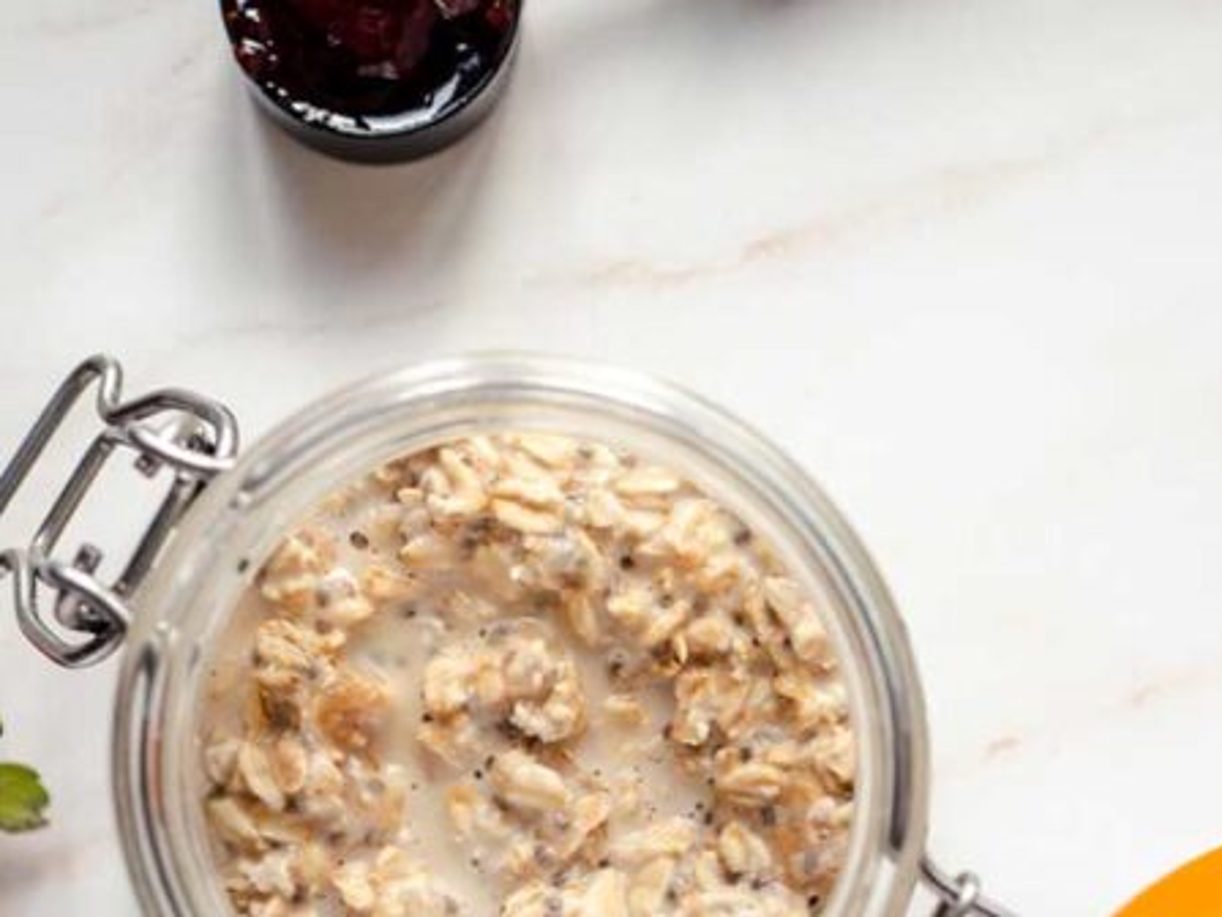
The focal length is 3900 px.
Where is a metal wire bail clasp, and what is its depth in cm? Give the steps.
Position in the image: (83, 577)
Edge pixels: (17, 626), (173, 391)
Apparent span = sqrt((173 - 17)**2 + (626 - 391)**2) = 282 px
Actual span ~ 3.7 cm
Depth = focal length * actual span / apparent span = 3900 * 3.7 / 282 = 51.2 cm
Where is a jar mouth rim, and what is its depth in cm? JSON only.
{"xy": [189, 847], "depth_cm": 49.2}
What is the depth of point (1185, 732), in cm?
54.6
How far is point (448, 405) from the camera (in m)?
0.494
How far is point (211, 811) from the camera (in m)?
0.499
